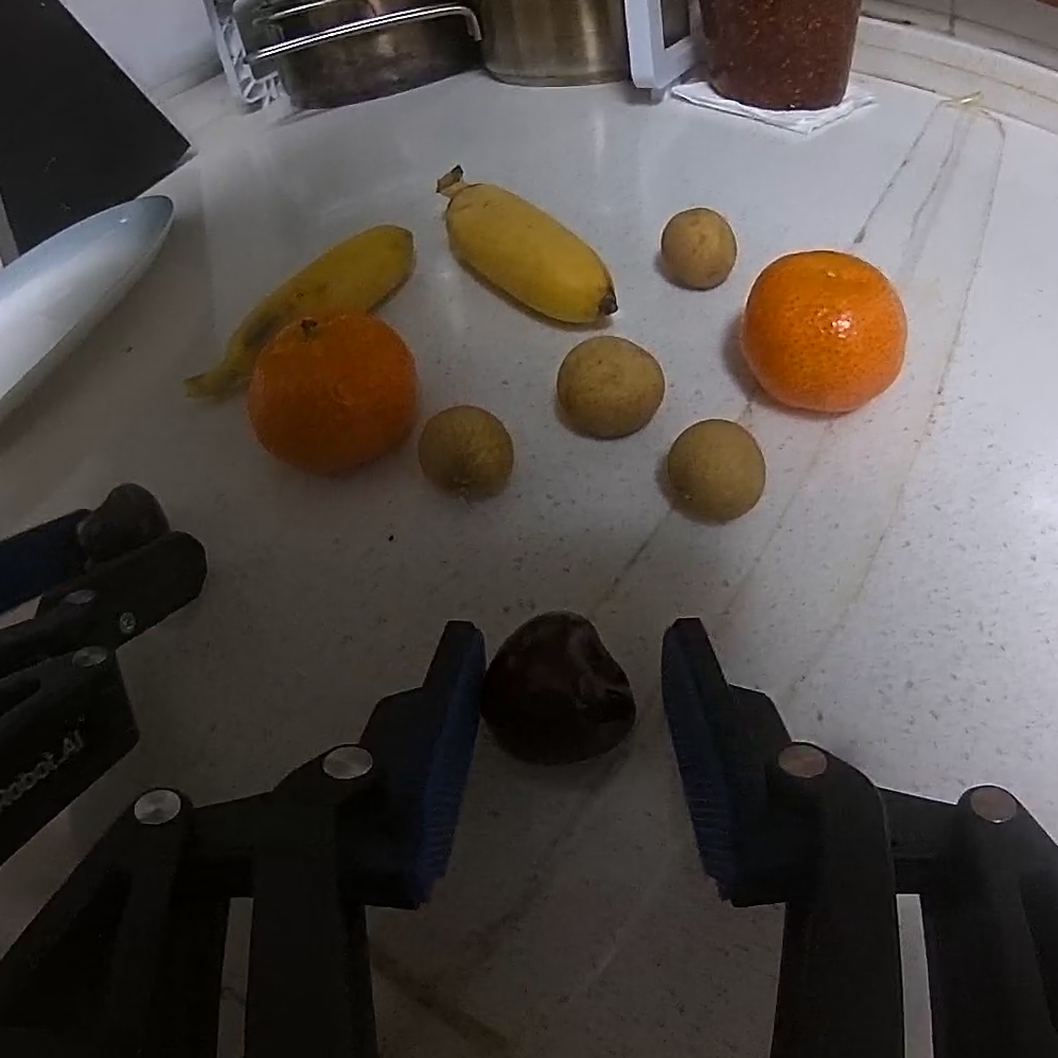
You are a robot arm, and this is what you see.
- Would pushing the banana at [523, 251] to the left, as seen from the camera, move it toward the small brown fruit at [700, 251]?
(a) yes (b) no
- (b) no
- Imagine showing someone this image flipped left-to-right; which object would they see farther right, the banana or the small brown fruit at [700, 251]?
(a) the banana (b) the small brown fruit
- (a) the banana
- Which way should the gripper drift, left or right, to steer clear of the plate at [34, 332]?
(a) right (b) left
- (a) right
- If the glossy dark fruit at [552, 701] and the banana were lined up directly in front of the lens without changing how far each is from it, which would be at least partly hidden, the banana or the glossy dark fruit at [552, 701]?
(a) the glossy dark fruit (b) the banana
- (b) the banana
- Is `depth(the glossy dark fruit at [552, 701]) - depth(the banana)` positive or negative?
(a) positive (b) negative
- (b) negative
